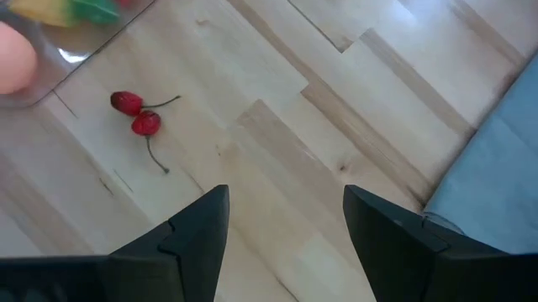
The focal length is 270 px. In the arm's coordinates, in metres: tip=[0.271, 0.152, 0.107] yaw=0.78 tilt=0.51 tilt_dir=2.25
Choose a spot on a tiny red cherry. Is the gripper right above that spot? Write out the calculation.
Tiny red cherry: at (126, 101)
Going straight down, the gripper lands at: (271, 193)
Error right in the image ≈ -0.114 m
Error up in the image ≈ 0.069 m
Image right, in the arm's axes = (cos(yaw), sin(yaw)) = (cos(0.78), sin(0.78)) = (0.711, 0.703)
Image up, in the arm's axes = (-sin(yaw), cos(yaw)) = (-0.703, 0.711)
Move = error right · image right + error up · image up = -0.114 · (0.711, 0.703) + 0.069 · (-0.703, 0.711) = (-0.130, -0.031) m
Goal = tip + move = (0.271, 0.152) + (-0.130, -0.031) = (0.141, 0.121) m
Distance to move = √((-0.130)² + (-0.031)²) = 0.134 m
Lined up (within 0.02 m)? 0.134 ≥ 0.02, so no
